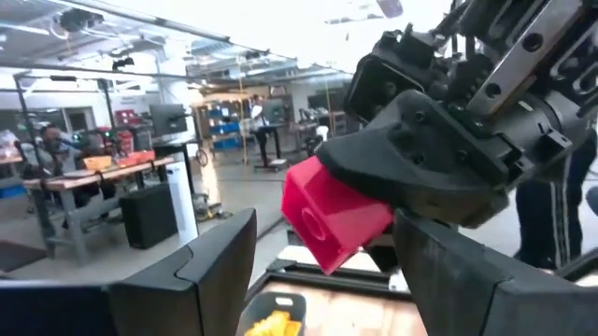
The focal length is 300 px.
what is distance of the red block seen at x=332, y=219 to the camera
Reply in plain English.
Its depth is about 0.11 m.
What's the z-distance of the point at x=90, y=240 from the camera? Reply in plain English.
Roughly 3.44 m.
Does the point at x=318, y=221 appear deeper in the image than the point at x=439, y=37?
no
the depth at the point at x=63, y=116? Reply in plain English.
Depth: 3.65 m.
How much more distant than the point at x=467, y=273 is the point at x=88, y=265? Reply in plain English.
2.77 m behind.
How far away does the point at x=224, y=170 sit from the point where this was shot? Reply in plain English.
That's 5.51 m.
